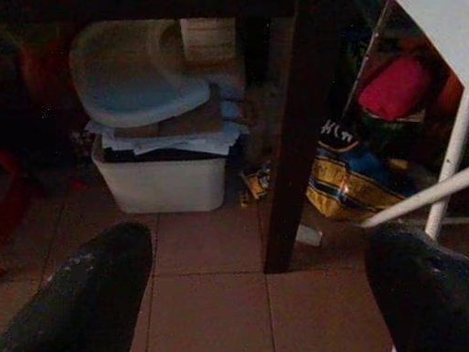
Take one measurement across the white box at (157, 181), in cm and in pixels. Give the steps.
Actual size ≈ 28.7 cm
Edges: (100, 172), (222, 193)
Apparent size = √((222 - 100)² + (193 - 172)²) = 124 px
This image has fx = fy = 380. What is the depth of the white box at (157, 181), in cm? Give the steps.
Distance from the camera = focal length × actual size / apparent size = 380 × 28.7 / 124 = 88.0 cm
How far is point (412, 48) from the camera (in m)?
0.85
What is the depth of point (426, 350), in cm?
7.0
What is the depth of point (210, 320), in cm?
81.9
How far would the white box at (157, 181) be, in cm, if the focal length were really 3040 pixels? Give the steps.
Distance from the camera = focal length × actual size / apparent size = 3040 × 28.7 / 124 = 703.6 cm
